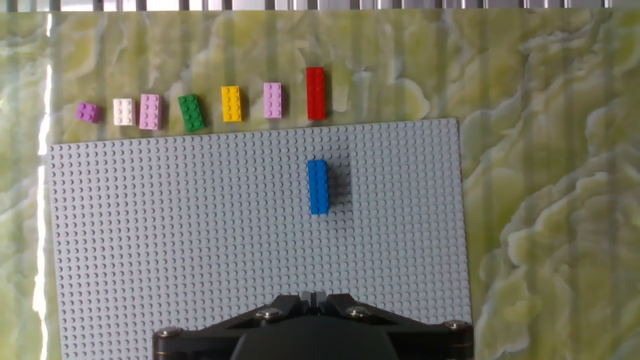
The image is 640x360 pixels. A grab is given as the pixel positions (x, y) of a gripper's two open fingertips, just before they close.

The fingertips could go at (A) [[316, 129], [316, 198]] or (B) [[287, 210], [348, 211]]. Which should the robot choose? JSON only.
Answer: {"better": "B", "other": "finger_hits_object"}

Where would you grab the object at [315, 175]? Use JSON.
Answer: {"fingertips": [[298, 187], [337, 186]]}

